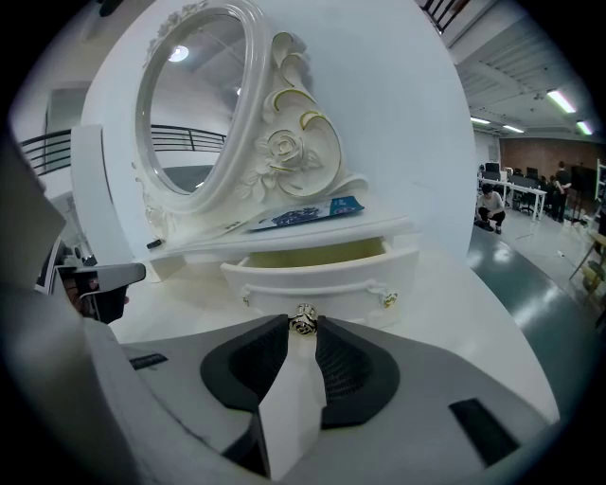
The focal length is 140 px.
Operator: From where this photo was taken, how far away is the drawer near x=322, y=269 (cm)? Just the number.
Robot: 10.0
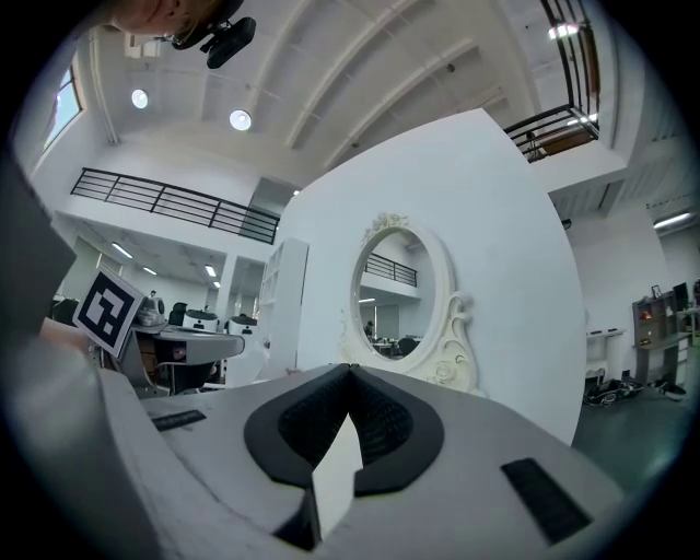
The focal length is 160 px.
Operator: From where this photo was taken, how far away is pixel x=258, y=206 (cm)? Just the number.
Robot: 419.8
